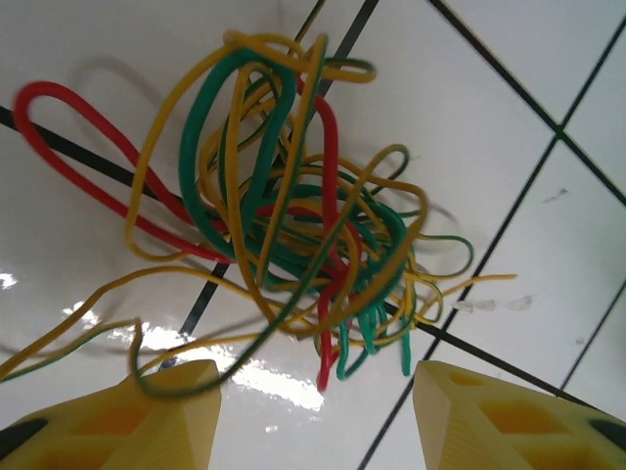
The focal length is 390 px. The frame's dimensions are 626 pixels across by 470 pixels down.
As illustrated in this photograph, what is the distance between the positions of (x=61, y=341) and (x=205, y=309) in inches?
1.68

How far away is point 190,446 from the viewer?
74mm

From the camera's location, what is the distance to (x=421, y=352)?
6.55 inches

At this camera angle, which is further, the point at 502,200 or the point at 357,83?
the point at 502,200

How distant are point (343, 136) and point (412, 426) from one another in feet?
0.436

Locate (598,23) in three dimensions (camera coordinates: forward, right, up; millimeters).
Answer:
(156, 117, 87)

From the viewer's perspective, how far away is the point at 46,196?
0.104 m

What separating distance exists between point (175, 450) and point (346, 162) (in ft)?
0.312

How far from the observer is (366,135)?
0.435 feet

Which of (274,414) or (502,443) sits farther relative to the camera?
(274,414)

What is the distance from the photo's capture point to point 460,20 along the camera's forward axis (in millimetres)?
134

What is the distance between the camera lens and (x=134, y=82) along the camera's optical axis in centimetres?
10.5

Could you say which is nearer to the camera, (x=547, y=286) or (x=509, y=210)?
(x=509, y=210)

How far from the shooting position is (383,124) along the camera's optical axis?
0.439ft

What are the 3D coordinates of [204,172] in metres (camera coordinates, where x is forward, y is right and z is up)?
(0.110, -0.030, 0.018)

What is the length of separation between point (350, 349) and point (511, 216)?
0.292 ft

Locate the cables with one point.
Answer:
[292, 197]

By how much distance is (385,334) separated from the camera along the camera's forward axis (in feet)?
0.503
